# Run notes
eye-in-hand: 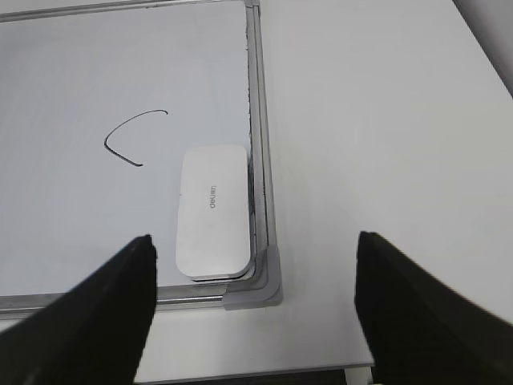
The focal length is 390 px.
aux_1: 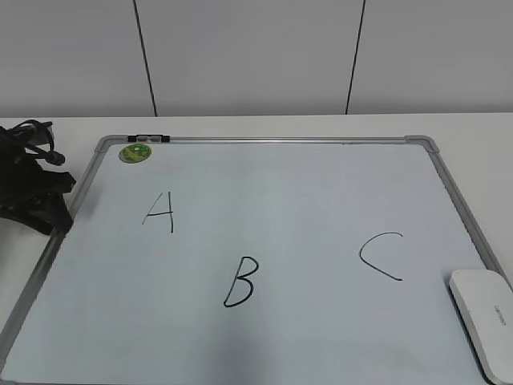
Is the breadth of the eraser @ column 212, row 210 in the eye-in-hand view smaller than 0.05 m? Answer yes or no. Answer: No.
